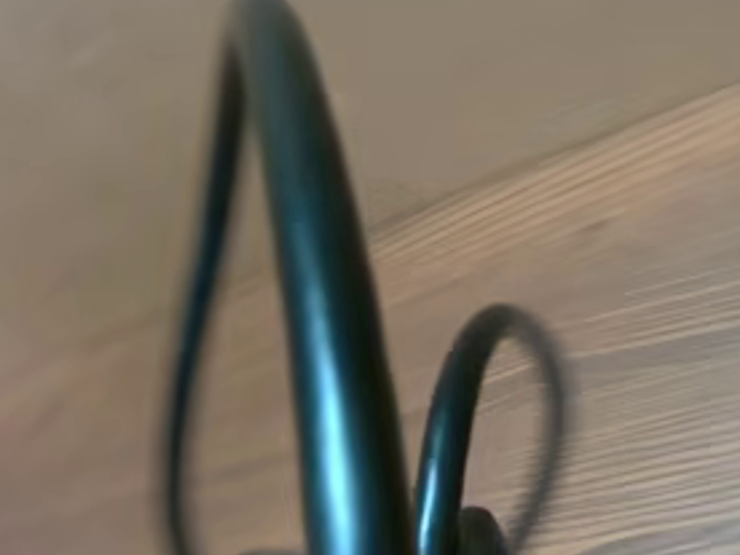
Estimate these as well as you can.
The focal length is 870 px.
Measured from the camera, the spot at pixel <612, 304> is 46 cm away.
The spot at pixel <382, 427> sits 6 cm from the camera.
From the viewpoint of this photo, the spot at pixel <424, 231> is 60 cm away.
The camera is separated from the spot at pixel <28, 146> by 60 cm.
